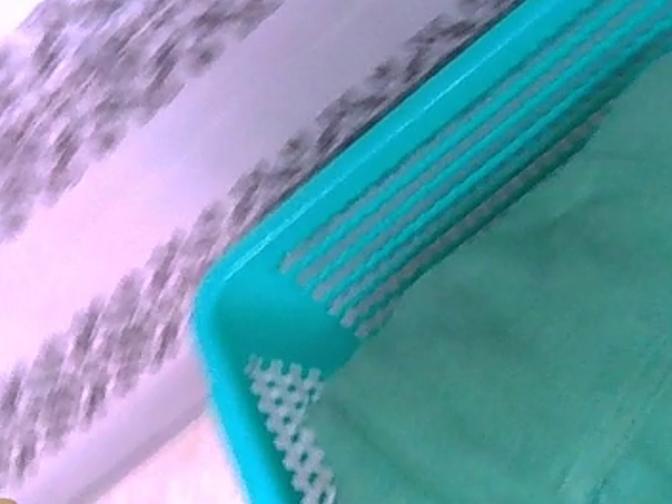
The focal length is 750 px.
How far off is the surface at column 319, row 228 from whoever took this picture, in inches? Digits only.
14.8
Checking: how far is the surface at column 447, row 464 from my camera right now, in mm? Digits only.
256
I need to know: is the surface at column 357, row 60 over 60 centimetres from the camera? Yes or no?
no
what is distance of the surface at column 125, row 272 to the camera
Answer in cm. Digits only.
40.9
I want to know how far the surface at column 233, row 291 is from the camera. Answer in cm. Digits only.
37.5
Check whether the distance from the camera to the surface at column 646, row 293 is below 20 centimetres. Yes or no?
no
